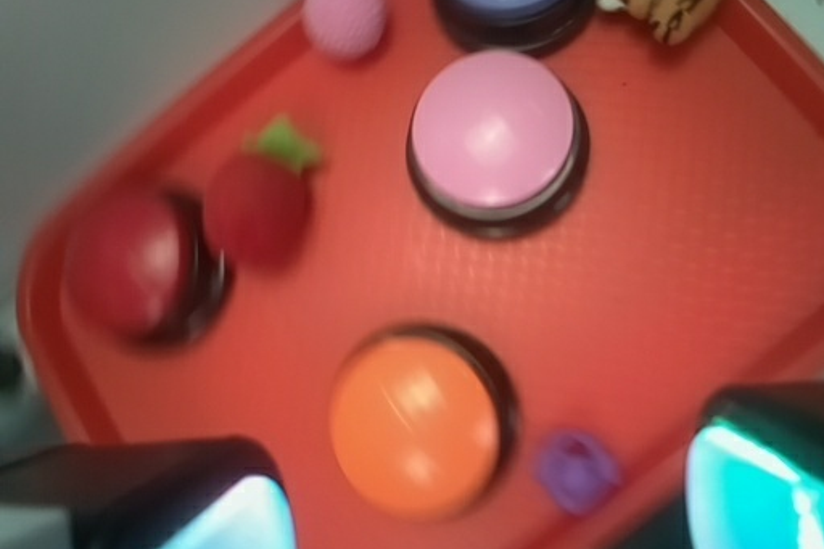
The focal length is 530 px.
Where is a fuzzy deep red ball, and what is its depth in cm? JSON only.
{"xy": [259, 210], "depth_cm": 24.0}
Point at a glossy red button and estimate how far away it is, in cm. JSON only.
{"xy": [124, 263], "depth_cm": 24.8}
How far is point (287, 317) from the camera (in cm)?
26.8
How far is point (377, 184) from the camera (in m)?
0.27
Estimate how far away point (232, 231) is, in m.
0.24
